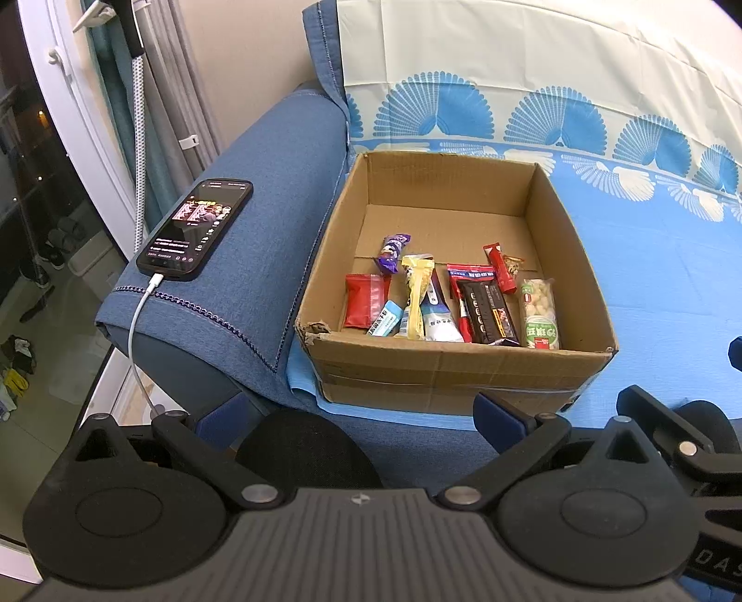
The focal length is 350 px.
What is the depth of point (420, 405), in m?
0.343
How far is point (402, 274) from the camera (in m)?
0.447
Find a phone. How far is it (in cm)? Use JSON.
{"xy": [196, 229], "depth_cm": 32.3}
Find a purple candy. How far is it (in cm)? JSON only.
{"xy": [392, 253], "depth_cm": 42.2}
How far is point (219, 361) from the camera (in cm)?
27.6
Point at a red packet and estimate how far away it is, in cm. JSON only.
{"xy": [364, 299], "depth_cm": 40.3}
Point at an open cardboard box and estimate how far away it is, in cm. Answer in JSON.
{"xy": [445, 365], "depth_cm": 27.6}
